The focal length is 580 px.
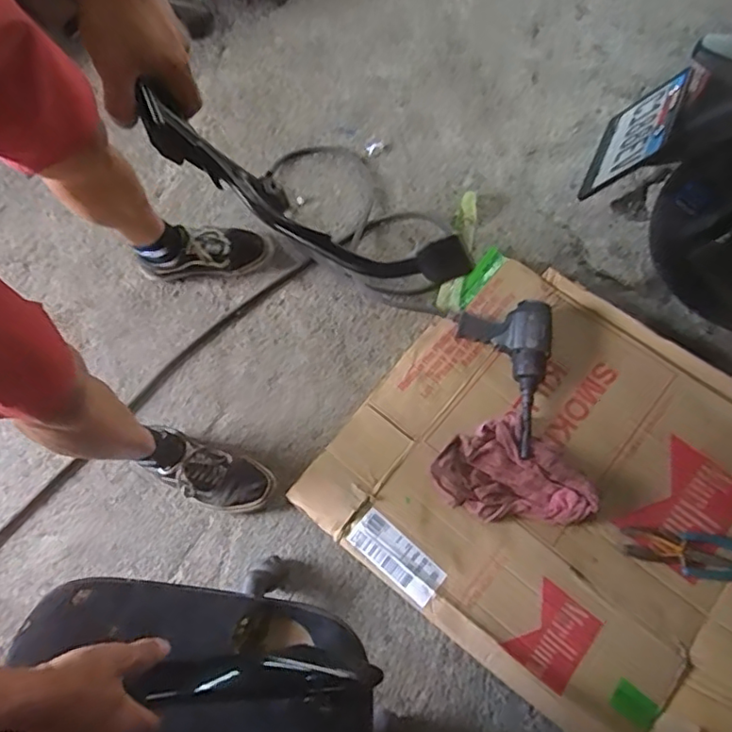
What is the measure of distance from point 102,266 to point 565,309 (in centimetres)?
101.8

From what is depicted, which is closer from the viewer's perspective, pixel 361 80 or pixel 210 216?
pixel 210 216

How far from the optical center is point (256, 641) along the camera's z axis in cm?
67.9

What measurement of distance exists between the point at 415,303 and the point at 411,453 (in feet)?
1.08

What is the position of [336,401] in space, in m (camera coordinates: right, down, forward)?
(-0.060, 0.072, 1.180)

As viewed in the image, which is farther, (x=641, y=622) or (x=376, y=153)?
(x=376, y=153)

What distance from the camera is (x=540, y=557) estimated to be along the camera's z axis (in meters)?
1.05

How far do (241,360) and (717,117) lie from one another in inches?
37.16

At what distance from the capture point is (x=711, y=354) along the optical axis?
125.2 cm

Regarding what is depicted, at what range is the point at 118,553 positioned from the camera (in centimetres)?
108.5

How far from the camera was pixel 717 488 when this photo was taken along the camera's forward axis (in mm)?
1105

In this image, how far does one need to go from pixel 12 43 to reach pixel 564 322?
103.4 centimetres

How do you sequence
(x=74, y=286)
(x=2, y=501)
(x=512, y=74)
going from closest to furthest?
(x=2, y=501) → (x=74, y=286) → (x=512, y=74)

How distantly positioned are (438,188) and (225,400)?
0.71 meters

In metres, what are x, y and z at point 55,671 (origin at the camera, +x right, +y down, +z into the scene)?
(-0.255, 0.250, 0.477)

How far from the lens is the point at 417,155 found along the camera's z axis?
1444mm

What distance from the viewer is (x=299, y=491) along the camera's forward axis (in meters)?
1.09

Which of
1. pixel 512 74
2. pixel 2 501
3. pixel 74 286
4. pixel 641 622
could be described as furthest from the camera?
pixel 512 74

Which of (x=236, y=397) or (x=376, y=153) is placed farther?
(x=376, y=153)

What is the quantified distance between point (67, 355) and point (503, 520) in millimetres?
782

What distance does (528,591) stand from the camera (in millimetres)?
1024

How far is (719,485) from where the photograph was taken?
110.6cm

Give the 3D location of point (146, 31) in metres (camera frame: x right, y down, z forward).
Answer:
(-0.173, -0.264, 0.460)
